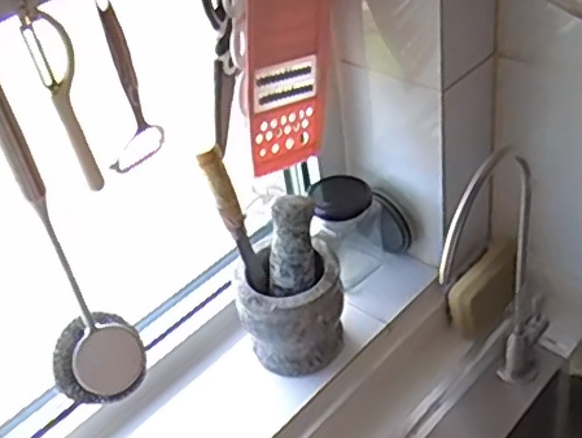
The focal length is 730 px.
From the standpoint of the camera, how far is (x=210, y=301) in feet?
2.309

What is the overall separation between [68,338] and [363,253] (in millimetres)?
366

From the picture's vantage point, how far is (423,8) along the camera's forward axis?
2.367 feet

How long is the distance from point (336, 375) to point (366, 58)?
1.091 ft

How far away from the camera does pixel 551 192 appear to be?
0.807 meters

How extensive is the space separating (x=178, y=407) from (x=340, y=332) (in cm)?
18.0

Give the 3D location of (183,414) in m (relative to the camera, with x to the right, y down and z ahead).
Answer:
(-0.107, 0.195, 0.742)

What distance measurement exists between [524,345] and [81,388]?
44.6 centimetres

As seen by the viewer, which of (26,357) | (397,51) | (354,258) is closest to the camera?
(26,357)

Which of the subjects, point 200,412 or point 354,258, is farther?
point 354,258

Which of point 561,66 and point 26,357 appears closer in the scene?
point 26,357

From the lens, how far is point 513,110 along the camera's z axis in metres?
0.766

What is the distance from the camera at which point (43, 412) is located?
0.677 m

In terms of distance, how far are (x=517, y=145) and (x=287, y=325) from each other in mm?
328

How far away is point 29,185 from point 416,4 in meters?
0.414

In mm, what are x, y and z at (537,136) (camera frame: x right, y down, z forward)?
(262, -88, 771)

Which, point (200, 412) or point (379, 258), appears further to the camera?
point (379, 258)

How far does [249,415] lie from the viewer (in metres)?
0.724

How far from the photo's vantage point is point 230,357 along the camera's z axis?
2.532 ft

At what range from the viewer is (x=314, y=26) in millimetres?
686

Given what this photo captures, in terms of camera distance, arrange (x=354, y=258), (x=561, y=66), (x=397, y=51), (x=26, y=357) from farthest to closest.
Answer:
(x=354, y=258), (x=397, y=51), (x=561, y=66), (x=26, y=357)

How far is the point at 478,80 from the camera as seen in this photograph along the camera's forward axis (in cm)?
76.0

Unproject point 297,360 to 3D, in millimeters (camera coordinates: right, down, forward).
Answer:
(7, 139, 725)
